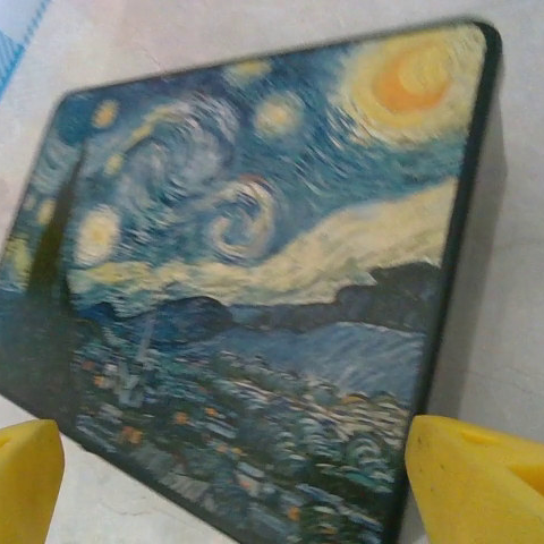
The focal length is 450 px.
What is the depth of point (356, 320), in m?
0.133
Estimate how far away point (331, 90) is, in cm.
16.1
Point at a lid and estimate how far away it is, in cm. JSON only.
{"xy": [243, 283], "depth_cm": 16.0}
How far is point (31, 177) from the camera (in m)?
0.266
